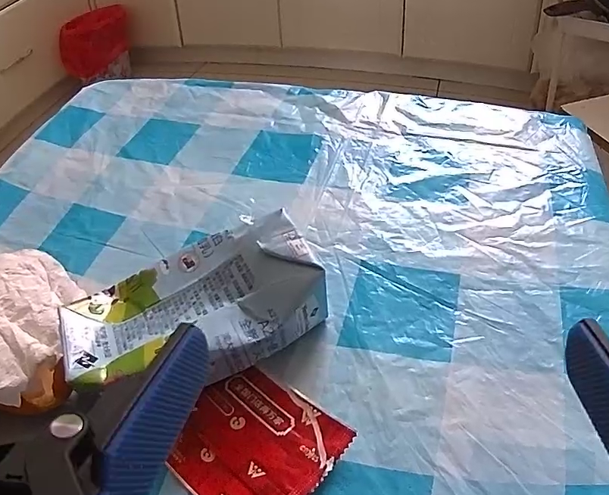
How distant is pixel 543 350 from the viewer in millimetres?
203

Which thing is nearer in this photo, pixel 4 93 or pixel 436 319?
pixel 436 319

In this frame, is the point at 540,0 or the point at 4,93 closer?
the point at 540,0

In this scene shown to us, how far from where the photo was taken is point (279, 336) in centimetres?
20.4

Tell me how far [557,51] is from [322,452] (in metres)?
1.03

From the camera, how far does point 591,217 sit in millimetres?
258

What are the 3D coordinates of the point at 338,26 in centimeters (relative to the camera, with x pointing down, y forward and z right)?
(-63.2, 123.0, 8.3)

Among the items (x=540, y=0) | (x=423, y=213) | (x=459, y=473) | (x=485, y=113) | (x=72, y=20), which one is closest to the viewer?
(x=459, y=473)

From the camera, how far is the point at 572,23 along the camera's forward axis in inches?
30.66

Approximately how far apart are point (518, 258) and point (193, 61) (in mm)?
1462

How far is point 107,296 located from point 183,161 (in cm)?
15.5

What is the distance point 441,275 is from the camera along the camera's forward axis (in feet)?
0.81

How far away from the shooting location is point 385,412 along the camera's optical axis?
0.20 meters

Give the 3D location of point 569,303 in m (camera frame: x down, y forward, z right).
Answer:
(0.033, 0.219, 0.139)

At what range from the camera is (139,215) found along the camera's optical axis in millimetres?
308

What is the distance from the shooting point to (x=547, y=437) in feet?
0.56

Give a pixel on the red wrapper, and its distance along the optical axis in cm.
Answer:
(267, 459), 18.3 cm

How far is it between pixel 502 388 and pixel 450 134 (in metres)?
0.21
